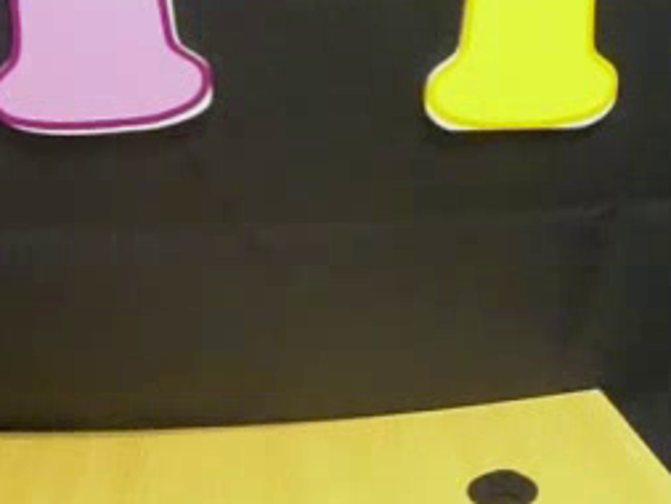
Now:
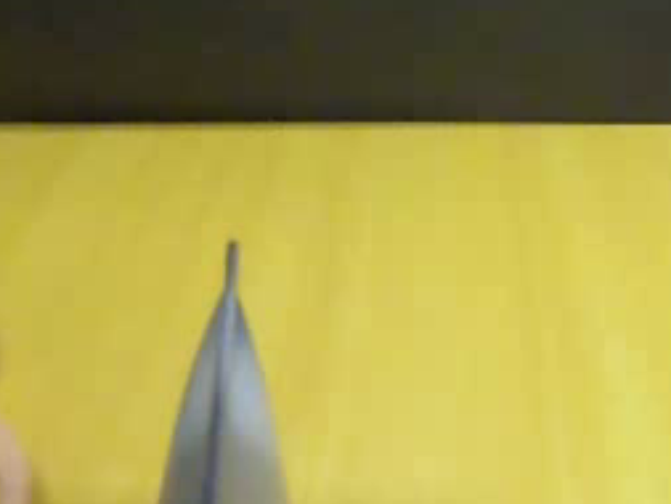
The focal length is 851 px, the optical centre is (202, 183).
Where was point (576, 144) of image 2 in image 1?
[324, 436]
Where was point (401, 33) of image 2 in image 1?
[167, 359]
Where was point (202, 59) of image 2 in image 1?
[4, 382]
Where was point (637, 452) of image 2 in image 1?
out of view
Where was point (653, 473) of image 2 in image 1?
out of view
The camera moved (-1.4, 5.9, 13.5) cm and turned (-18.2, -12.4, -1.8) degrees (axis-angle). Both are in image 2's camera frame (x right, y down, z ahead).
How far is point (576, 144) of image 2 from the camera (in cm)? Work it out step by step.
Match in image 1: (324, 436)
Lens distortion: too large to triangulate
Depth ≈ 57.3 cm
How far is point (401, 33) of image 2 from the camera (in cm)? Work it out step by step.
Match in image 1: (167, 359)
Lens distortion: too large to triangulate
Depth ≈ 55.6 cm
